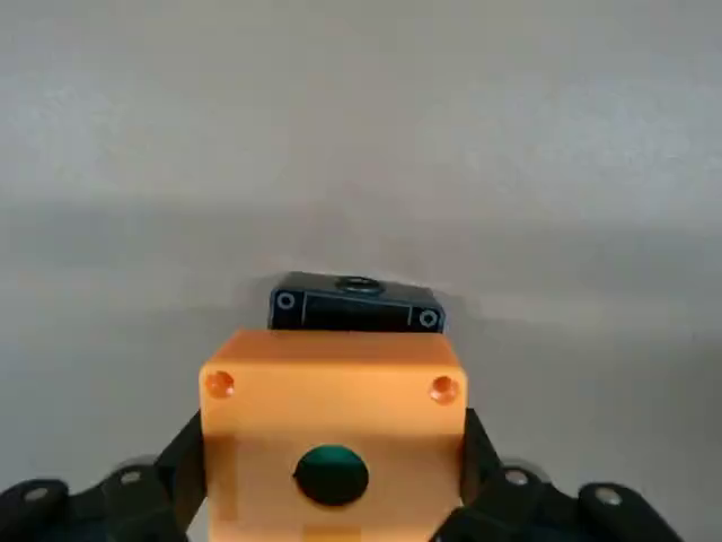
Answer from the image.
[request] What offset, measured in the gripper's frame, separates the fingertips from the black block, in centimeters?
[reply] Right 0.5 centimetres, then up 3.7 centimetres, then forward 2.2 centimetres.
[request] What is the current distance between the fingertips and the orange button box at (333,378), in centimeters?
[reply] 4.0 centimetres.
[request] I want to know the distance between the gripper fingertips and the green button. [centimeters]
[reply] 2.9 centimetres.
